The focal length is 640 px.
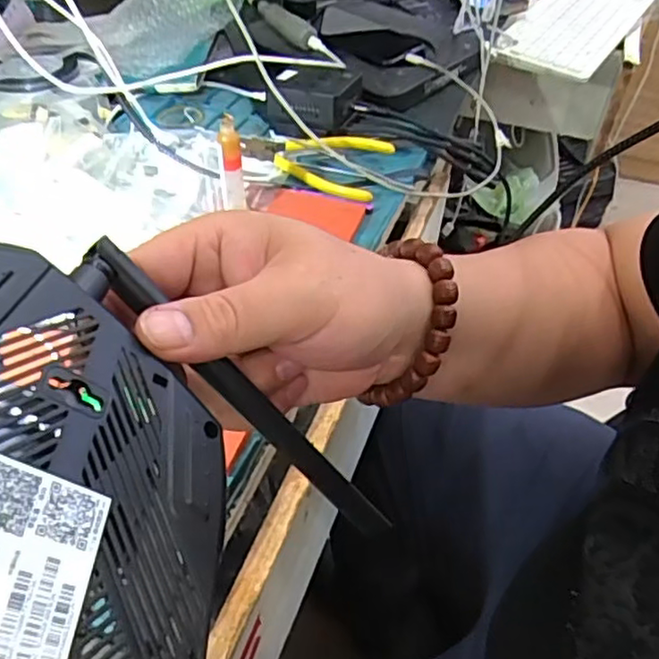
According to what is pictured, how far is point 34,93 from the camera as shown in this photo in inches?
24.53

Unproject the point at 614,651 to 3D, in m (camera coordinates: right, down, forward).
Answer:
(0.126, 0.143, 0.294)

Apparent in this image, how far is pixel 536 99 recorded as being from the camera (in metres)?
0.98

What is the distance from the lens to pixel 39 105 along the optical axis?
60.2 cm

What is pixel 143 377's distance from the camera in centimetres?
21.1

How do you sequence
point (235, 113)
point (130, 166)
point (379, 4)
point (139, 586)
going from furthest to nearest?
1. point (379, 4)
2. point (235, 113)
3. point (130, 166)
4. point (139, 586)

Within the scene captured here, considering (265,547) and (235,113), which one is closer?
(265,547)

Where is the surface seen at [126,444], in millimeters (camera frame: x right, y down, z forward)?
(-63, 36, 196)

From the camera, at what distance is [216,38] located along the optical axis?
788mm

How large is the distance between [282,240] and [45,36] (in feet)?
2.40

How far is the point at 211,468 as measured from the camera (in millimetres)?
213

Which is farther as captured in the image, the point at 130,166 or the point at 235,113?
the point at 235,113

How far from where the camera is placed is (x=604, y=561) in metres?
0.33

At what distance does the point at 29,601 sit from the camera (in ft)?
0.52

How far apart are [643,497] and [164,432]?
0.785ft

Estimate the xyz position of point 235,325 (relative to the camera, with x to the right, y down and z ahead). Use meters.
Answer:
(-0.034, -0.002, 0.227)

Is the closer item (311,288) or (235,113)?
(311,288)

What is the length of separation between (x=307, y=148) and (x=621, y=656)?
491mm

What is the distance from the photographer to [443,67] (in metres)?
0.75

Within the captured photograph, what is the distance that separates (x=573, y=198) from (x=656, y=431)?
133.5cm

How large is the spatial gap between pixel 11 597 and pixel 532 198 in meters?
1.56

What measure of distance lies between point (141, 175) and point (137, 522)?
0.45 m

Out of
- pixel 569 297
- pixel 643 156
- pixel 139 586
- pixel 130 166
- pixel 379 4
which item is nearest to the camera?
pixel 139 586
